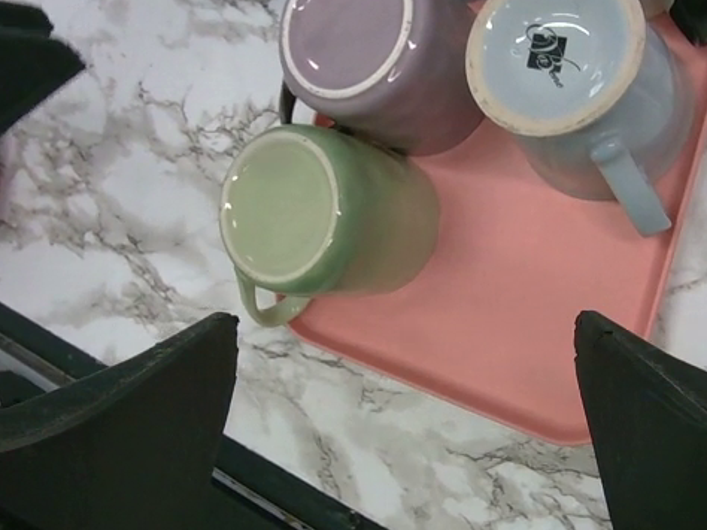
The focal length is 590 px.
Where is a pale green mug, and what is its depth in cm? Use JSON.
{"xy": [325, 212], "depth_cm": 26.0}
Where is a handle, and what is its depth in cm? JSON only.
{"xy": [700, 14], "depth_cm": 23.8}
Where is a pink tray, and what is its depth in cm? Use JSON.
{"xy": [478, 335], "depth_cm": 32.0}
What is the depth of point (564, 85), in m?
0.216
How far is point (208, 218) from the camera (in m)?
0.415
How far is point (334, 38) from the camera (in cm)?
26.6
